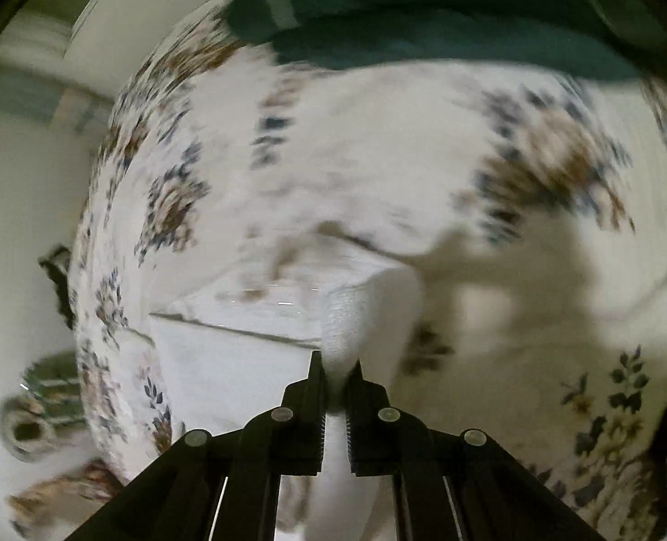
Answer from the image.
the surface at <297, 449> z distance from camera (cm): 6.9
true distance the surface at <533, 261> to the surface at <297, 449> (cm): 20.3
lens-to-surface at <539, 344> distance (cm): 16.2
